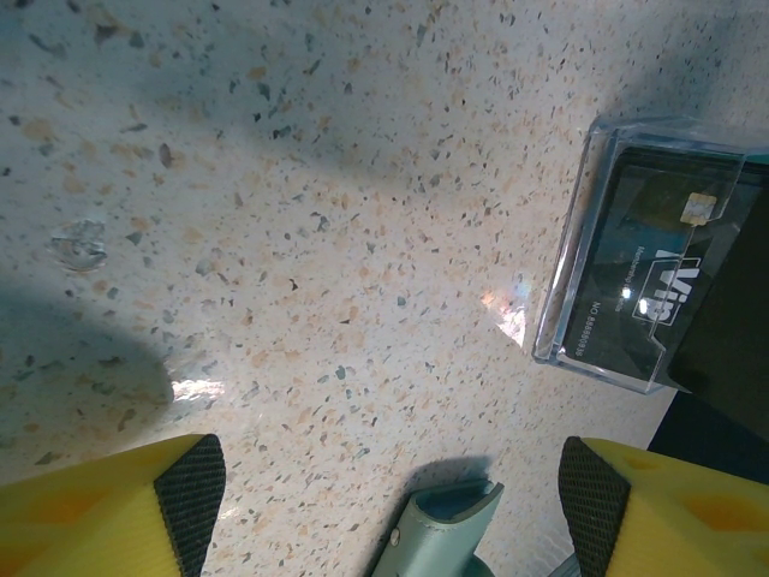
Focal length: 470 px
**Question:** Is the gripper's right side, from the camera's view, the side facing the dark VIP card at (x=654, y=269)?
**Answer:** Yes

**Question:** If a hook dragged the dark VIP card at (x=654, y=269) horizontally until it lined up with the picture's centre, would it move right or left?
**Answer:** Left

